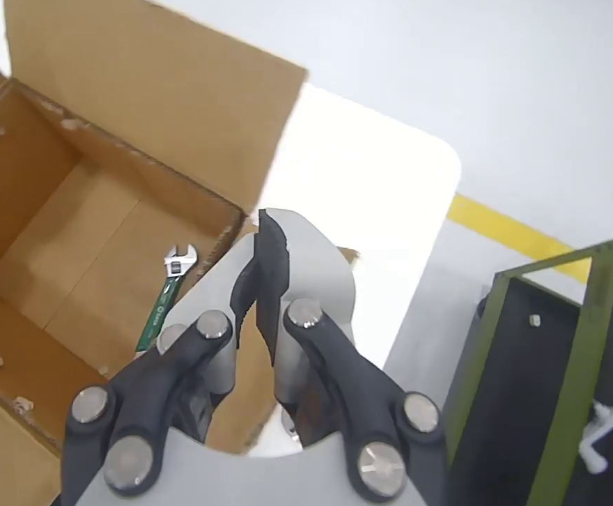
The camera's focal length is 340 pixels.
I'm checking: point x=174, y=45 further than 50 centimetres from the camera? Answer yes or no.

No.

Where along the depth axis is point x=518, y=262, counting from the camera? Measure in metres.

1.153 metres.

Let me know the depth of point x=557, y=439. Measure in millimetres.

601 millimetres.

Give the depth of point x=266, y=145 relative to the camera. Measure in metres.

0.249 metres.

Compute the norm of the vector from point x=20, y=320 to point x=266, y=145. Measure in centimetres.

37.9 centimetres.

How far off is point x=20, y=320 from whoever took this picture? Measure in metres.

0.365 metres.

